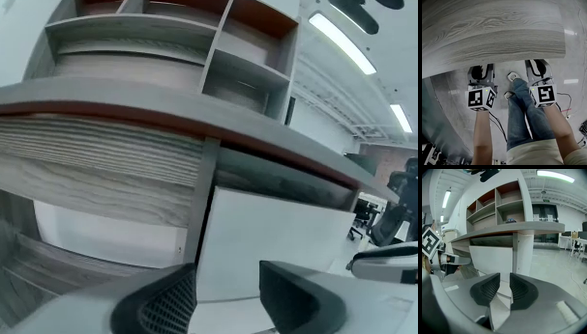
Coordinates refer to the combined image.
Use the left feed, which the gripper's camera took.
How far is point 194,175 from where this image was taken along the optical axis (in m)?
0.10

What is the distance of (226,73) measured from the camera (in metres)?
0.47

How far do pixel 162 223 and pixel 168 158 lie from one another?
5.1cm

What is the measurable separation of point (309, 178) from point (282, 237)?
0.227ft

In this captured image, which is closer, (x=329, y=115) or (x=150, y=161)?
(x=150, y=161)

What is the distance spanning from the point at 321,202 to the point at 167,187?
6.97 inches

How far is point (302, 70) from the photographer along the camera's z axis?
225.7 cm

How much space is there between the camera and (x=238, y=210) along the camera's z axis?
10.5cm

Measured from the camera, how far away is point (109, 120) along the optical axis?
0.09 m

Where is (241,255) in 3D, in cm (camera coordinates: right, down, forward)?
(2.8, 7.8, 11.1)

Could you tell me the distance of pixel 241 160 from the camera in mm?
119

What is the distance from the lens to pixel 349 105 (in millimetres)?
2429

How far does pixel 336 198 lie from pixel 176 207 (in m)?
0.20

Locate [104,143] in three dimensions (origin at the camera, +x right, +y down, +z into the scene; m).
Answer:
(-0.071, -0.018, 0.092)

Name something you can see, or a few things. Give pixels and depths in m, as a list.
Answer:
- drawer (289, 237): 0.117 m

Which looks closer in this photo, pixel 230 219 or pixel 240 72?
pixel 230 219

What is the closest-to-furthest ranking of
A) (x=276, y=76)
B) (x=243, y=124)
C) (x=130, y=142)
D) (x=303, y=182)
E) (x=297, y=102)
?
(x=243, y=124) → (x=130, y=142) → (x=303, y=182) → (x=276, y=76) → (x=297, y=102)

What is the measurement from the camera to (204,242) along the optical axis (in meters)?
0.11
